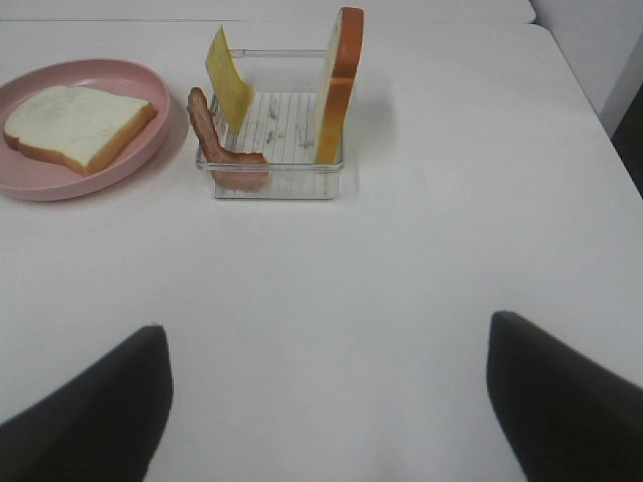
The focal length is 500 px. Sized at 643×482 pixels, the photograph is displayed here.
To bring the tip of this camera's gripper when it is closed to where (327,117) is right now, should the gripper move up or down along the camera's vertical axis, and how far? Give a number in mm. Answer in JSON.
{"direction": "up", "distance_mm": 125}

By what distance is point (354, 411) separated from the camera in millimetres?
347

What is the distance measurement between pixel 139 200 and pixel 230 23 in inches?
13.00

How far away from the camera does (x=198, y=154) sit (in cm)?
45.2

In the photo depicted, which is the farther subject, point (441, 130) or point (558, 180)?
point (441, 130)

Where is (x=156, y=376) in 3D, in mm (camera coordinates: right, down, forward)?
(-36, 33, 109)

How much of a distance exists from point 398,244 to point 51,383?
289 mm

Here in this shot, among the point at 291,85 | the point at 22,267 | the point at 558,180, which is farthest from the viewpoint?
the point at 291,85

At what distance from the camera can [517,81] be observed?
0.598 meters

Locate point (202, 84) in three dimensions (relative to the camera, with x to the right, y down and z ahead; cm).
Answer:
(-14.2, -16.3, 59.9)

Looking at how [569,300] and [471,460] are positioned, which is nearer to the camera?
[471,460]

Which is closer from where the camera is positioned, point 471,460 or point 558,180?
point 471,460

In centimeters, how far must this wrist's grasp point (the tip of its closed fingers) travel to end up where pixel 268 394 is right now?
25.4

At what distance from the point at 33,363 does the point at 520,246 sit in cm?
39.9

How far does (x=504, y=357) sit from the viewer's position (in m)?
0.110

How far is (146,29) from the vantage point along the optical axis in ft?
2.228

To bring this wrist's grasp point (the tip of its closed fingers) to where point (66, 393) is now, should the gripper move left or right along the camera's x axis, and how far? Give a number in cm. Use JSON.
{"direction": "left", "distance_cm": 4.4}

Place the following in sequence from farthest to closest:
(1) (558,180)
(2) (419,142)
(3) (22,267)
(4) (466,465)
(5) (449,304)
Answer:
(2) (419,142) → (1) (558,180) → (3) (22,267) → (5) (449,304) → (4) (466,465)

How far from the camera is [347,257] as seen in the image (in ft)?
1.421

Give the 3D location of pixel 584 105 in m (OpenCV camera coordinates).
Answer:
(0.293, -0.130, 0.566)

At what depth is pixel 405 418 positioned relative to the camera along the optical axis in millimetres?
344

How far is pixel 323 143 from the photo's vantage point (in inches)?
18.48

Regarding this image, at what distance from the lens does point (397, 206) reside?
47.2 centimetres

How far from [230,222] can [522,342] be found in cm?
38.1

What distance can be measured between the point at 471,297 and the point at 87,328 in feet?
0.992

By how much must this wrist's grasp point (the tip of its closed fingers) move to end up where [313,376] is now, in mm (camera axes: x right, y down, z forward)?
(-6, 80, 243)

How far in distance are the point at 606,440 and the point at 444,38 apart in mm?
657
